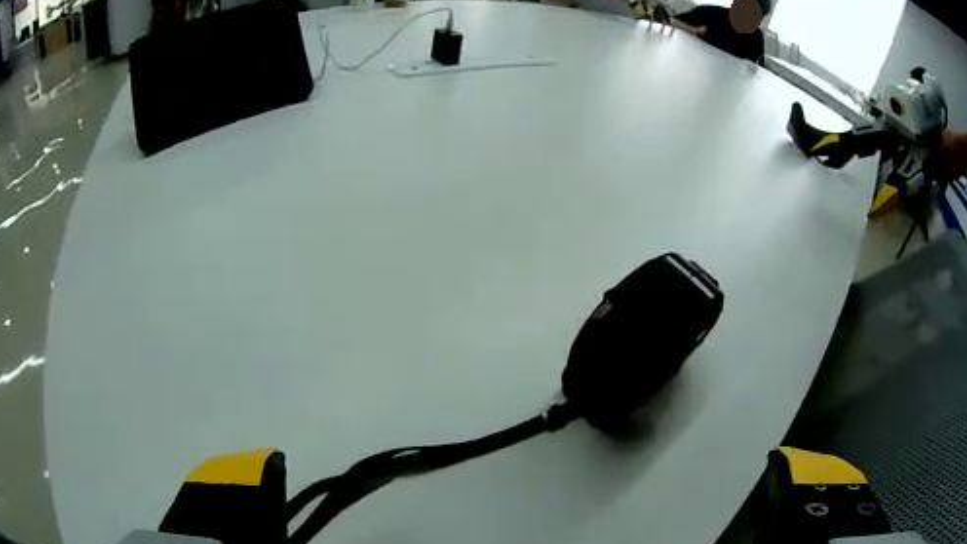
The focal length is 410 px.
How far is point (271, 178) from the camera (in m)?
0.31
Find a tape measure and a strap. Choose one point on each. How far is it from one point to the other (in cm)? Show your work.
Tape measure: at (644, 340), depth ≈ 17.5 cm
Strap: at (412, 465), depth ≈ 17.7 cm
Difference in the image plane ≈ 12.5 cm
Depth difference = 17.7 - 17.5 = 0.2 cm
Distance = √(difference in the image plane² + depth difference²) = √(12.5² + 0.2²) = 12.5 cm
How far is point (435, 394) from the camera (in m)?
0.21
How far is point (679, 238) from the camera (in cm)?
36.9
